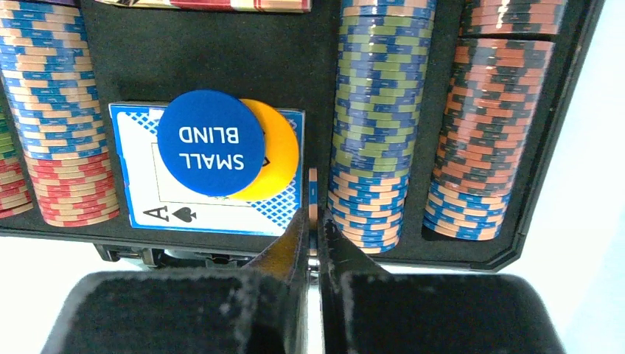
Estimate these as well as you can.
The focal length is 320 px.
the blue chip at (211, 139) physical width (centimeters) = 4.8
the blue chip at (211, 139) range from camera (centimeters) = 13.9
